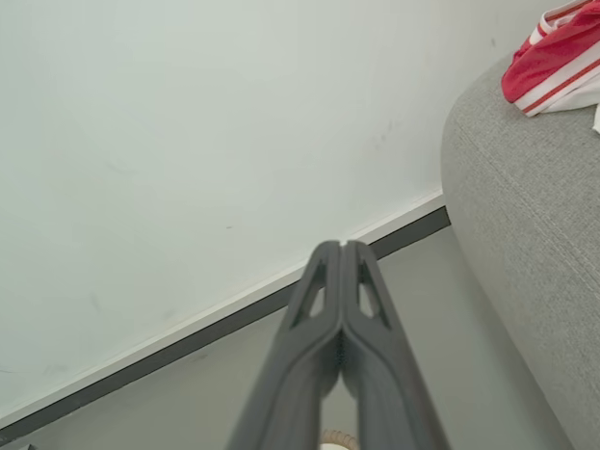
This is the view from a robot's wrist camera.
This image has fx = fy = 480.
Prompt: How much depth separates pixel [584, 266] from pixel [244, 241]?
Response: 22.2 inches

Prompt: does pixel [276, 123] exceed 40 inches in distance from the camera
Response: No

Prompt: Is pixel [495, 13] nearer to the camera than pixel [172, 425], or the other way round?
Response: Pixel [495, 13]

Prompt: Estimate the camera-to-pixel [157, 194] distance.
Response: 29.2 inches

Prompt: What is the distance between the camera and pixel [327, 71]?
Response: 25.4 inches

